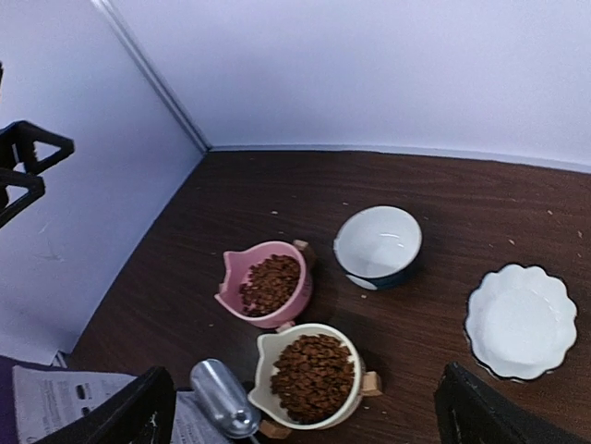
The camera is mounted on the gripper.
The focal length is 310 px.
Q: Say whether the silver scoop at [224, 398] is located less than 300 mm from the camera that shot this. Write 1 for yes and 0 for no.
A: 0
Q: Now determine: the surface at [430, 281] or the surface at [111, 80], which is farther from the camera?
A: The surface at [111, 80].
Q: distance from camera to the surface at [242, 205]? (Unit: mm) A rough figure will do.
A: 650 mm.
